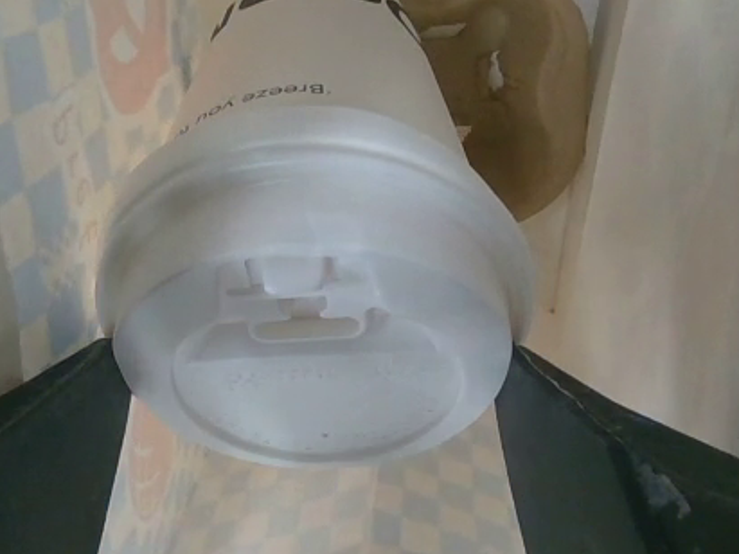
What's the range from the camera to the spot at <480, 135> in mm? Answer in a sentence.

It's roughly 303 millimetres from the lens.

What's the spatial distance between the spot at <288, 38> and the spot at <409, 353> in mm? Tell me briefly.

Around 73 millimetres, point to point.

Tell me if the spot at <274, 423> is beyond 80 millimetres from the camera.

Yes

